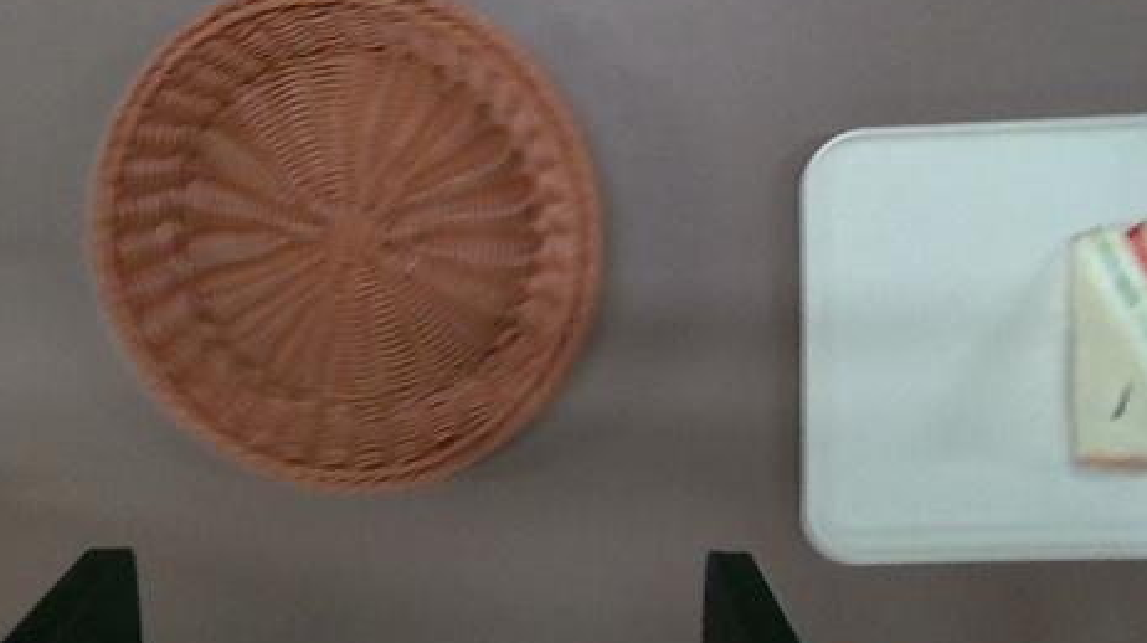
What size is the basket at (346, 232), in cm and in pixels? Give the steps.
True size ≈ 29.0 cm
Edges: (133, 89), (565, 377)
Size in the image = √((565 - 133)² + (377 - 89)²) = 519 px
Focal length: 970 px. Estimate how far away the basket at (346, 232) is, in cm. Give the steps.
Distance from the camera = focal length × true size / size in the image = 970 × 29.0 / 519 = 54.2 cm
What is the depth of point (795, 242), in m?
0.575
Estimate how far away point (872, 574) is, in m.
0.601
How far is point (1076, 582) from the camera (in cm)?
59.2
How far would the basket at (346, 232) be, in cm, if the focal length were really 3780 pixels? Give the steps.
Distance from the camera = focal length × true size / size in the image = 3780 × 29.0 / 519 = 211.2 cm
